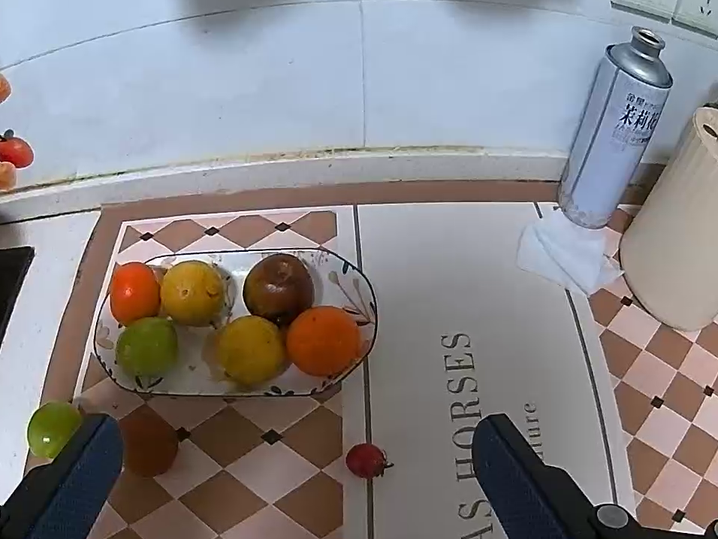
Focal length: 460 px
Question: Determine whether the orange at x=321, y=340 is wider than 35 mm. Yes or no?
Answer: yes

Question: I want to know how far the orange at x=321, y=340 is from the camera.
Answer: Roughly 375 mm.

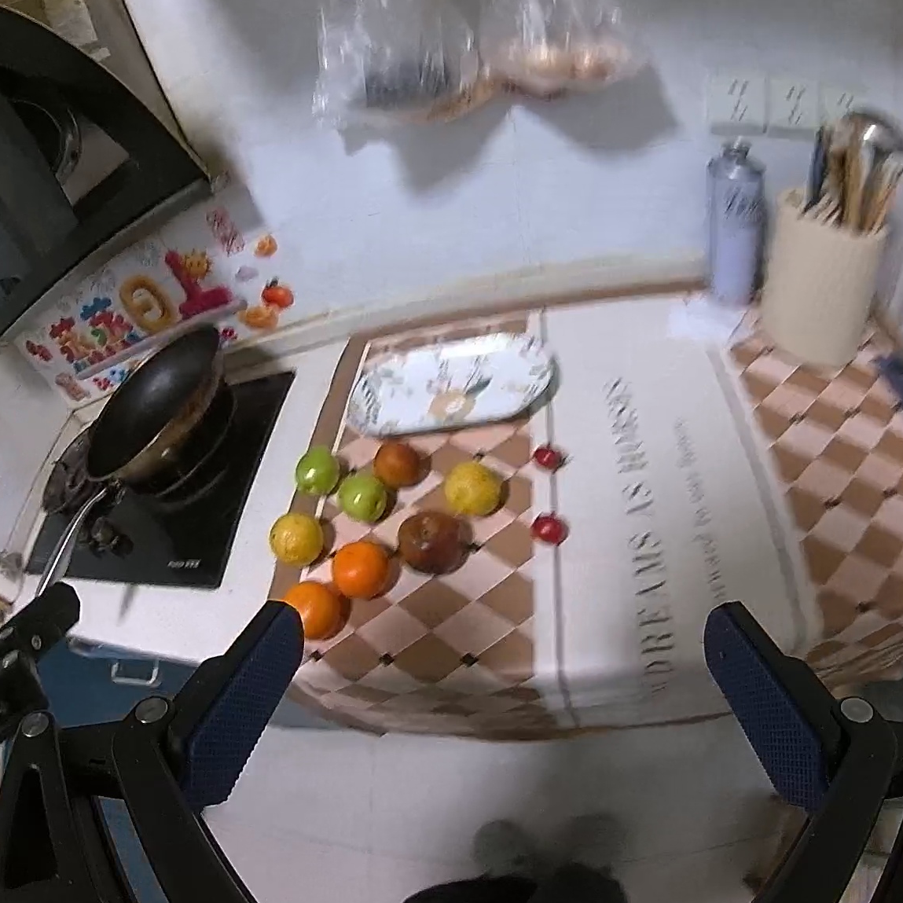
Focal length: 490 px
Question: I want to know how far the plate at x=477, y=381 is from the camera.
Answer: Roughly 638 mm.

